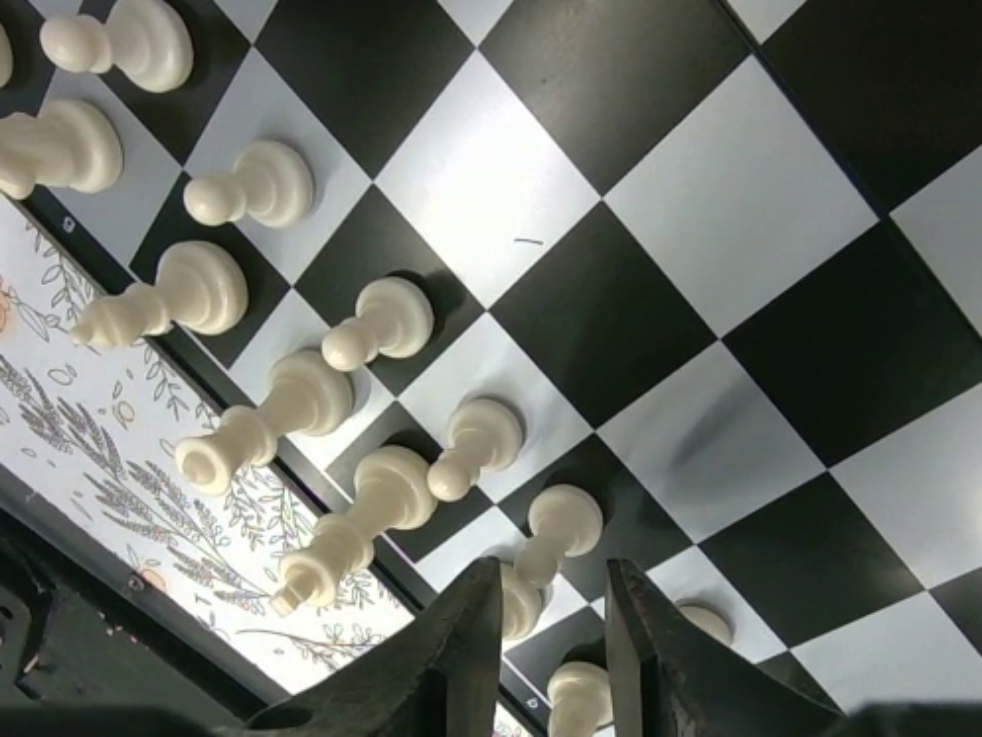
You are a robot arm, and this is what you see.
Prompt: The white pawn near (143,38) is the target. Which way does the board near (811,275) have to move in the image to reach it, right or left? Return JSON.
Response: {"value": "left"}

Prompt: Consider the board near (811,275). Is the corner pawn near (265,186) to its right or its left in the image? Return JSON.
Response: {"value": "left"}

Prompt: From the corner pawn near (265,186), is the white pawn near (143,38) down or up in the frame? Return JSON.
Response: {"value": "up"}

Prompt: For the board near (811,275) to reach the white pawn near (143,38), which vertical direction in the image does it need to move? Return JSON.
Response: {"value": "up"}

